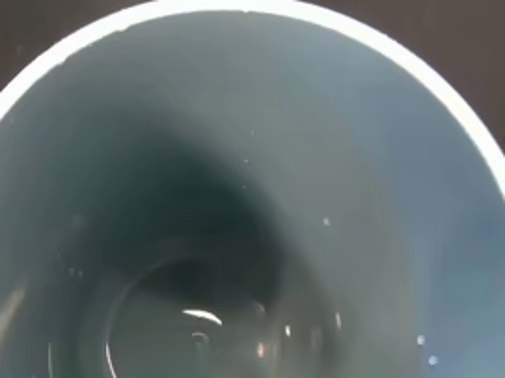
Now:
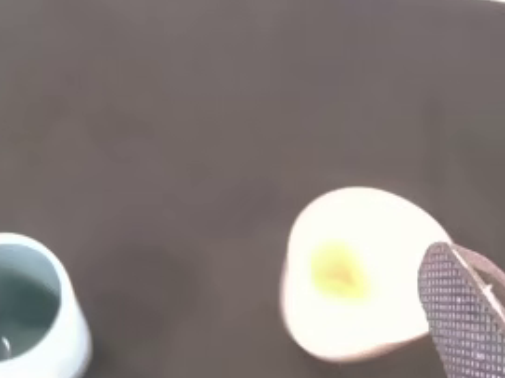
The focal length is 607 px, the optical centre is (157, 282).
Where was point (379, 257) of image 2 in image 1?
out of view
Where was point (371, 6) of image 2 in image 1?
out of view
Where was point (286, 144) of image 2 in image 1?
out of view
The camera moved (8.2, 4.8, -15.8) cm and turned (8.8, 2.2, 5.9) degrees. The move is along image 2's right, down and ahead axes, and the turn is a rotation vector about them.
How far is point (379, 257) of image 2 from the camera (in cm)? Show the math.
Same point in image 1: out of view, so can't triangulate
Depth ≈ 35.2 cm
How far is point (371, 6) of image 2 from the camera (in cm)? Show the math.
Same point in image 1: out of view, so can't triangulate
Depth ≈ 49.4 cm
